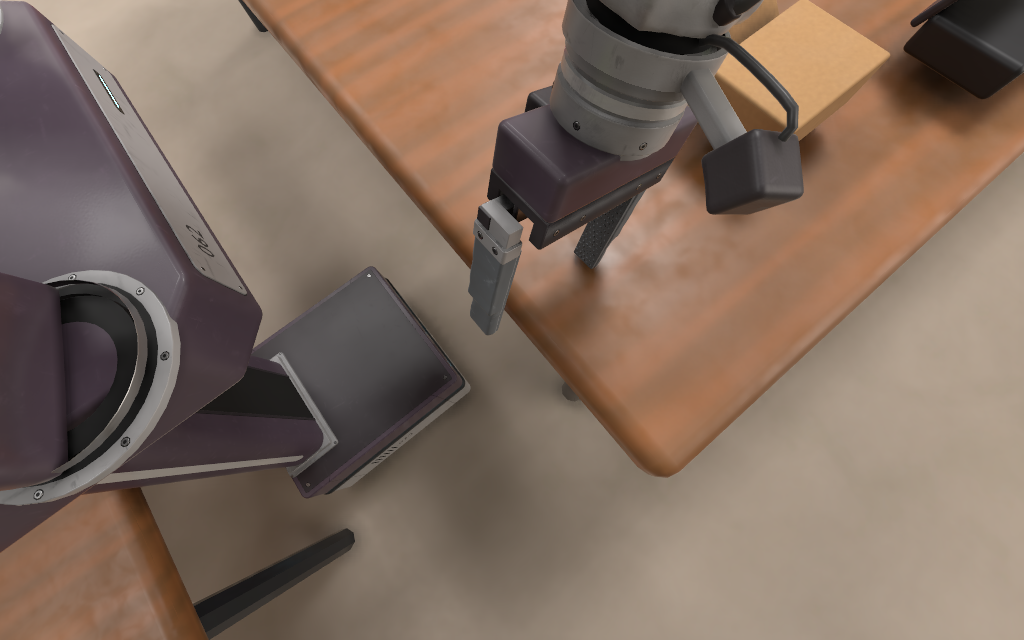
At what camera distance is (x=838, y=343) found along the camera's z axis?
1.130m

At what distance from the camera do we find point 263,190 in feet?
4.546

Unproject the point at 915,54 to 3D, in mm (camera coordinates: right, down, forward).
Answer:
(396, -260, 376)

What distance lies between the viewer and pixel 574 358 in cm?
33.3

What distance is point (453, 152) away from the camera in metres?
0.399

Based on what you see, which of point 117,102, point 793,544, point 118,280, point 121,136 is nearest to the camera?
point 118,280

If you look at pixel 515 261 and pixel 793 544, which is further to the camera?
pixel 793 544

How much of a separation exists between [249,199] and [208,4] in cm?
106.7

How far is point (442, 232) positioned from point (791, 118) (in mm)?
317

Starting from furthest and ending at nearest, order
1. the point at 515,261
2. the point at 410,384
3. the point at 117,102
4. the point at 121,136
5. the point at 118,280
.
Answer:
the point at 410,384 → the point at 117,102 → the point at 121,136 → the point at 118,280 → the point at 515,261

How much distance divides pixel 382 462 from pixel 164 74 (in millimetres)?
1827

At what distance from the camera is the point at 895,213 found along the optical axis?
355 millimetres

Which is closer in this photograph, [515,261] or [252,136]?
[515,261]

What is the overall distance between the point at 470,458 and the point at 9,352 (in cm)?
96.6

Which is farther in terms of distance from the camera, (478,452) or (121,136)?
(478,452)

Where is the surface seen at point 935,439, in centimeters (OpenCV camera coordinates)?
(115.3, 32.5, 104.4)

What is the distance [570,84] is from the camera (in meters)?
0.169

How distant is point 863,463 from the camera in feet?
3.400

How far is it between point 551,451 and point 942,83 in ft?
3.220

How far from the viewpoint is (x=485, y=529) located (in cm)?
103.6

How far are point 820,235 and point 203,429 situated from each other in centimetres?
79.7

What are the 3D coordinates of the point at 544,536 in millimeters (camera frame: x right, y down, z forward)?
(87, 578, 1024)

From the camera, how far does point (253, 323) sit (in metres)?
0.320
